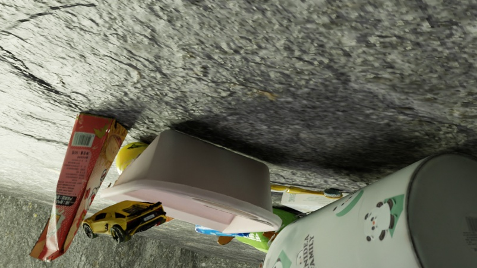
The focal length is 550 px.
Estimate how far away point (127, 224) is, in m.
0.717
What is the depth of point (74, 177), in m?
0.714
